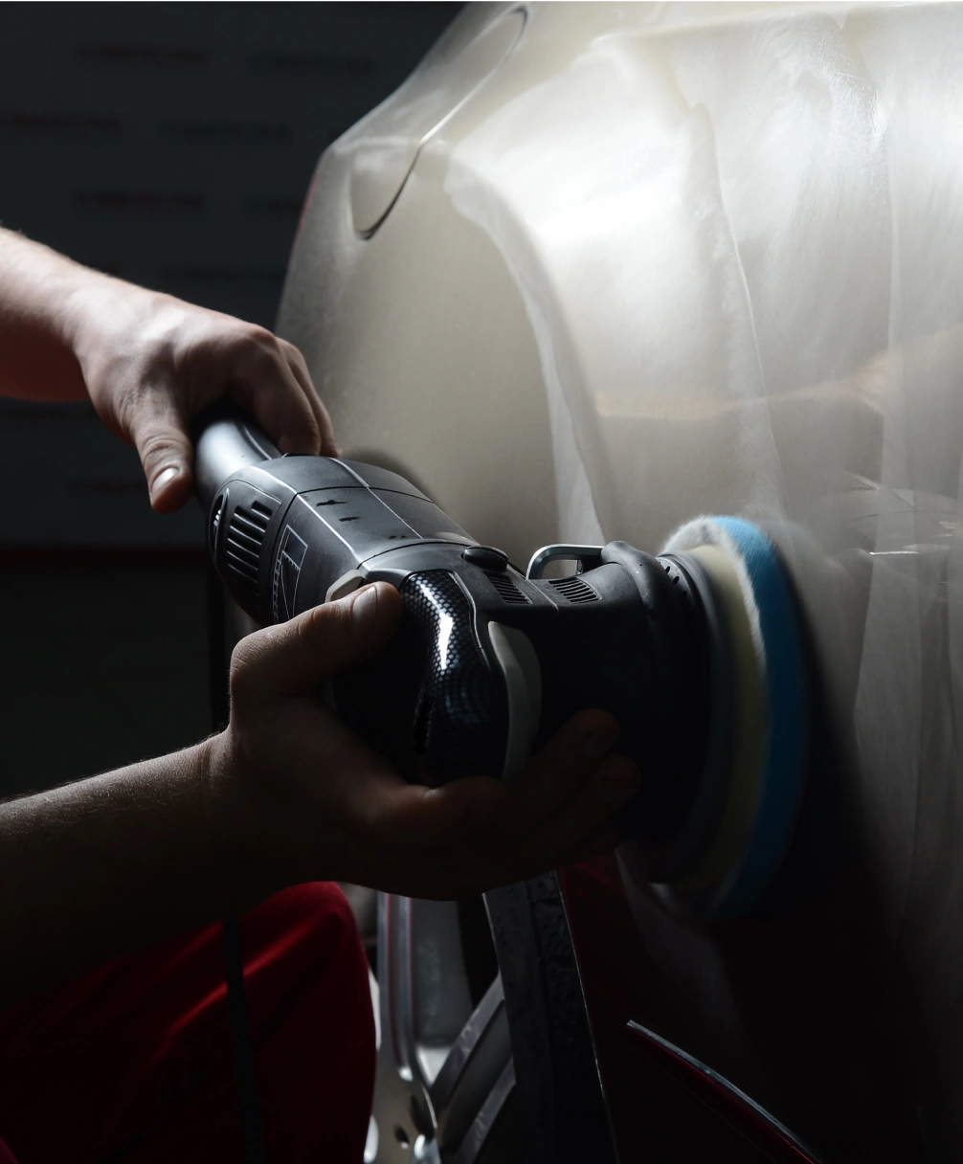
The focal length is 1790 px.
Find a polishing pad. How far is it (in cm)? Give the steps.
Pixel: (751, 724)
Edges: (741, 912), (748, 522)
Size in the image = √((748 - 741)² + (912 - 522)²) = 390 px
True size ≈ 16.1 cm
Depth = focal length × true size / size in the image = 1790 × 16.1 / 390 = 73.9 cm
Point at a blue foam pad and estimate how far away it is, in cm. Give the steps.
Pixel: (781, 720)
Edges: (743, 911), (768, 538)
Size in the image = √((768 - 743)² + (911 - 538)²) = 374 px
True size ≈ 15.2 cm
Depth = focal length × true size / size in the image = 1790 × 15.2 / 374 = 72.7 cm
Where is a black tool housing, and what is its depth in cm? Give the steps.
Pixel: (456, 617)
Edges: (200, 488), (704, 743)
Size in the image = √((704 - 200)² + (743 - 488)²) = 565 px
True size ≈ 23.5 cm
Depth = focal length × true size / size in the image = 1790 × 23.5 / 565 = 74.5 cm
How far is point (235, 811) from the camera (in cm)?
80.5
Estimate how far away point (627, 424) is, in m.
0.821
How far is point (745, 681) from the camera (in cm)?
73.8
